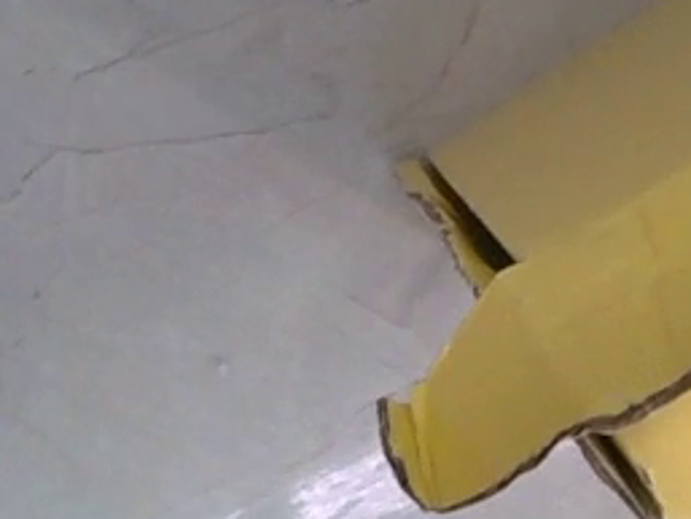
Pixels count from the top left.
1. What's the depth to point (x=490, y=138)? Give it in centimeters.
21.7
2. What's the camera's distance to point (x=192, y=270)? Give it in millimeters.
246
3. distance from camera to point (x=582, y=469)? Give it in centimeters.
26.1
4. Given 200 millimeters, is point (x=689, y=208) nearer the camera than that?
yes
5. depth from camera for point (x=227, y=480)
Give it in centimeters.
25.8
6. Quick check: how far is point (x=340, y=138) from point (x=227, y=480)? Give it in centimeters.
8.6
